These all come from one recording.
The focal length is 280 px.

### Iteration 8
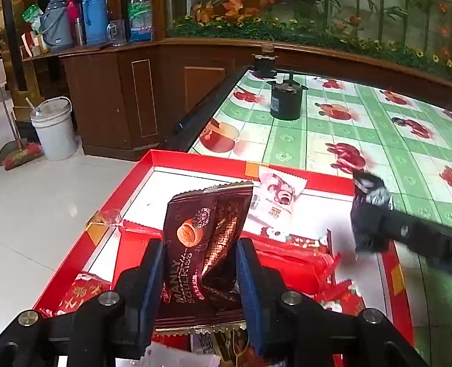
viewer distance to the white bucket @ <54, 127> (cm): 156.9
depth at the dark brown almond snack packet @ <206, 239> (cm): 12.1
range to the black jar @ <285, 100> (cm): 46.1

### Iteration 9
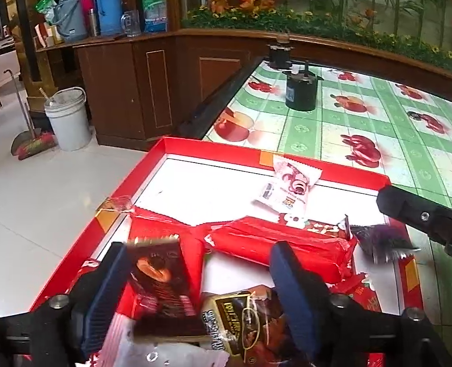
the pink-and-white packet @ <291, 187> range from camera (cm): 25.3
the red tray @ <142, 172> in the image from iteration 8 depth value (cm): 29.4
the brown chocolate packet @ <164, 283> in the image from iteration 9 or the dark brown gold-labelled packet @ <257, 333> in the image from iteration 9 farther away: brown chocolate packet
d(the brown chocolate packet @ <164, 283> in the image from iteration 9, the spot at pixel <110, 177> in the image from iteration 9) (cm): 150.3
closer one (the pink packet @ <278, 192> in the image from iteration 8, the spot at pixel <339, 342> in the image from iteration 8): spot at pixel <339, 342> in the image from iteration 8
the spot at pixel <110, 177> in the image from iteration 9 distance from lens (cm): 151.2
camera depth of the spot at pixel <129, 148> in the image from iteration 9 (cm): 173.6
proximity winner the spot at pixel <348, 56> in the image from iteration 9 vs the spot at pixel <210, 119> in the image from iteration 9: spot at pixel <210, 119> in the image from iteration 9
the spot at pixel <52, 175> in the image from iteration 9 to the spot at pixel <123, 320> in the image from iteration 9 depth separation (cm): 139.5
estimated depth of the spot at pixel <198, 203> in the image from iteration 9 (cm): 26.6
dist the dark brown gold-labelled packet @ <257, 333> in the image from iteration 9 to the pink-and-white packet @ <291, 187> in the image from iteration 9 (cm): 15.2
